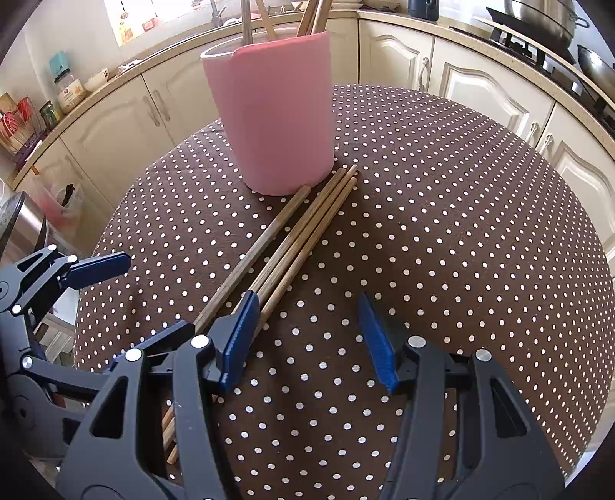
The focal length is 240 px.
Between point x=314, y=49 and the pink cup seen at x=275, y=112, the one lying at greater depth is the pink cup seen at x=275, y=112.
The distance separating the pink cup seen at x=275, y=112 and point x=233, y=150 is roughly 2.2 in.
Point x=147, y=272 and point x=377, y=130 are 9.9 in apart.
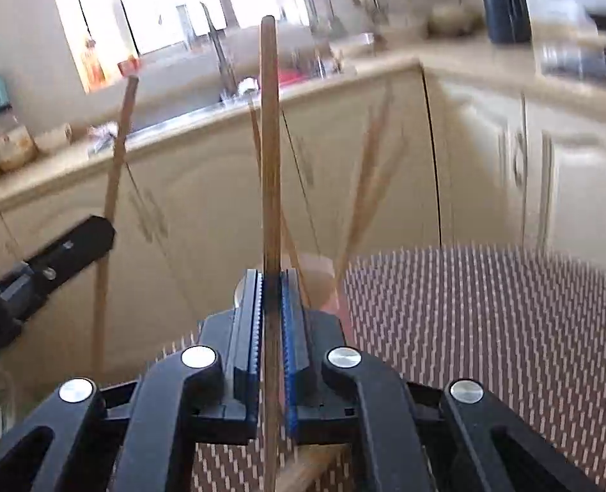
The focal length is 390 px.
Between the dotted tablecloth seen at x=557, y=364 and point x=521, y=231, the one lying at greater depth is point x=521, y=231.
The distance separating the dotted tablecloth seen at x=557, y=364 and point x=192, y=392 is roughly 13.2 in.
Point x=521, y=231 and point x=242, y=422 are 39.4 in apart.
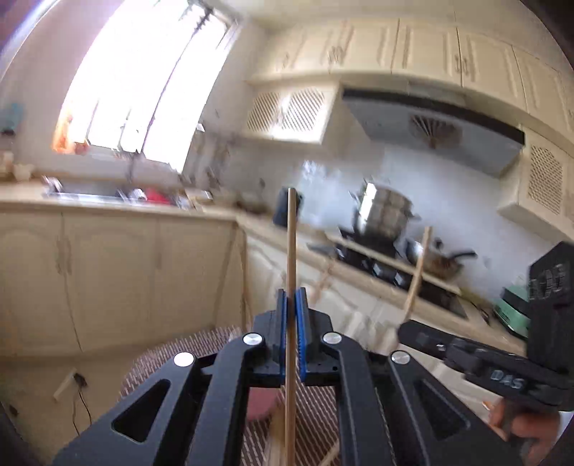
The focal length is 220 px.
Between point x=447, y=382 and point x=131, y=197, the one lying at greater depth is point x=131, y=197.
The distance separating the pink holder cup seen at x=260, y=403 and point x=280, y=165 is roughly 69.0 in.
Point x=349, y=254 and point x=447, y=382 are 29.5 in apart.
